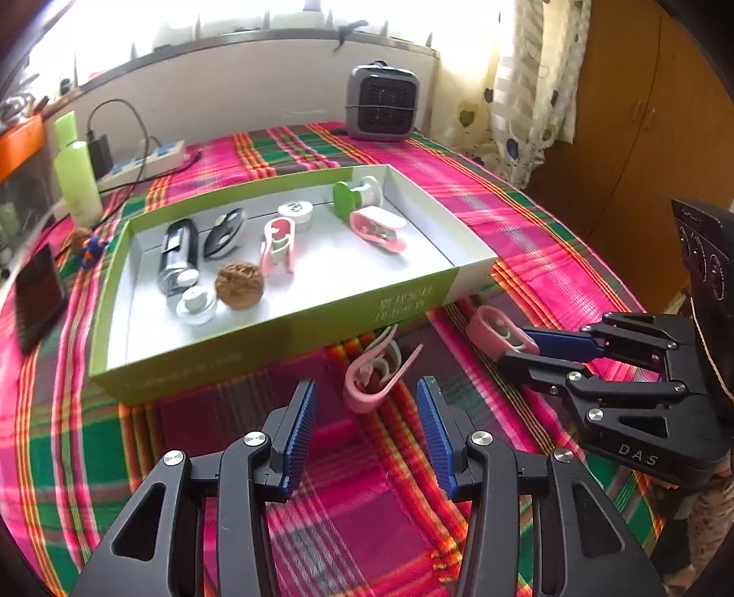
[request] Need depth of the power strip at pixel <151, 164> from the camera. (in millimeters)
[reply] About 273 mm
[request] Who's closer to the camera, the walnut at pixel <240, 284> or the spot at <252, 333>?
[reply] The spot at <252, 333>
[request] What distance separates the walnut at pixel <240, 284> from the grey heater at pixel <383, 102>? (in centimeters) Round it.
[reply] About 38 cm
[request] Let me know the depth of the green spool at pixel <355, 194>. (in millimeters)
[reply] About 212 mm
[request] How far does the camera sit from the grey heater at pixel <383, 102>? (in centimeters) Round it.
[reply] About 35 cm
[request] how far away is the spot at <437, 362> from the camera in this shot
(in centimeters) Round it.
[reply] About 15 cm
